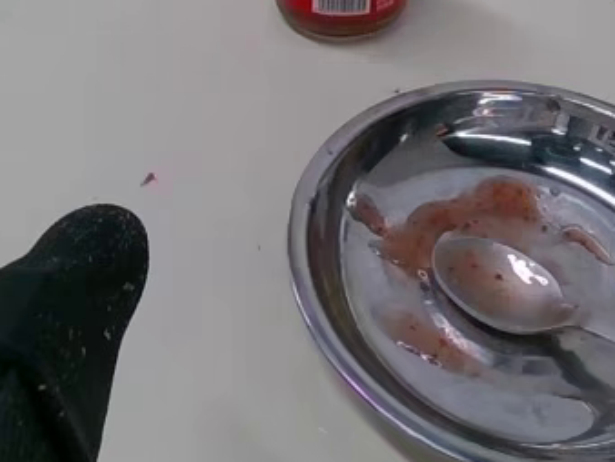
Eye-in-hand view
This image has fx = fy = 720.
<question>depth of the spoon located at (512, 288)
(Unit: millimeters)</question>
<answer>Depth: 217 mm.</answer>
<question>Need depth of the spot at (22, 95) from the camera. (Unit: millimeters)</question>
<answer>Close to 279 mm.</answer>
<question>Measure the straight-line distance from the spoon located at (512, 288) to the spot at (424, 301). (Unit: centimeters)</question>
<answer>Best guess: 3 cm.</answer>
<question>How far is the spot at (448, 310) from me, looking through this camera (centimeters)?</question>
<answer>Its depth is about 21 cm.</answer>
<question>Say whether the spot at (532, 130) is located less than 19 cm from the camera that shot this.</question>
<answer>No.</answer>
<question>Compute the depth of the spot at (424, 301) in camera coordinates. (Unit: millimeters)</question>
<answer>That's 214 mm.</answer>
